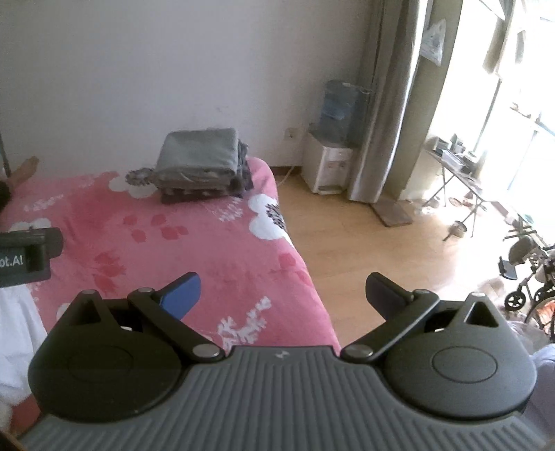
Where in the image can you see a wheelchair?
(531, 278)

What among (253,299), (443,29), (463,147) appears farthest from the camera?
(463,147)

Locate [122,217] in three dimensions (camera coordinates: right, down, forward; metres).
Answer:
(-0.443, -0.014, 0.632)

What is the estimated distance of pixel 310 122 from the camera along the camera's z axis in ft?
5.14

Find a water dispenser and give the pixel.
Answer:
(330, 156)

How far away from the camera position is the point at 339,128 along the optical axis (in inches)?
57.87

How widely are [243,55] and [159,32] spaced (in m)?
0.49

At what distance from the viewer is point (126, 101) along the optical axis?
3.770 ft

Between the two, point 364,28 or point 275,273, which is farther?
point 364,28

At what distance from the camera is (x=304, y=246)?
1.37m

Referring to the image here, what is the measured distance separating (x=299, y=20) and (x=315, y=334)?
1449 mm

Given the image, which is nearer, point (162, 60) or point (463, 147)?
point (162, 60)

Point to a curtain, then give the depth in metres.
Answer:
[392,104], 1.236 metres

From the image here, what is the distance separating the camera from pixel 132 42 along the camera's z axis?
3.100ft

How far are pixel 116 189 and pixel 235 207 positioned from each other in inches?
16.04

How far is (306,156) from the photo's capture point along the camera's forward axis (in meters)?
1.72

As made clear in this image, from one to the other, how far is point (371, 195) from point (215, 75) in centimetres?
120.7

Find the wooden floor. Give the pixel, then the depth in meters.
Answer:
(364, 250), 1.394 meters

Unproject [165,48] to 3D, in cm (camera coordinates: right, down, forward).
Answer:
(-59.8, -90.9, 102.9)

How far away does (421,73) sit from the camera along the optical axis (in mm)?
1284

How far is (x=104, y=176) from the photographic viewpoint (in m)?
0.75
